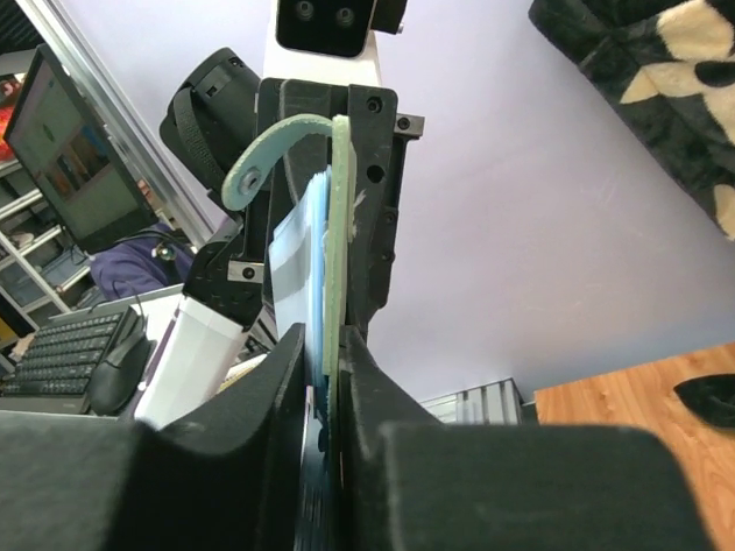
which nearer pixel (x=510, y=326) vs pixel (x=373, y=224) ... pixel (x=373, y=224)
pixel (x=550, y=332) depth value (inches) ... 29
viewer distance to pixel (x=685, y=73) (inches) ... 17
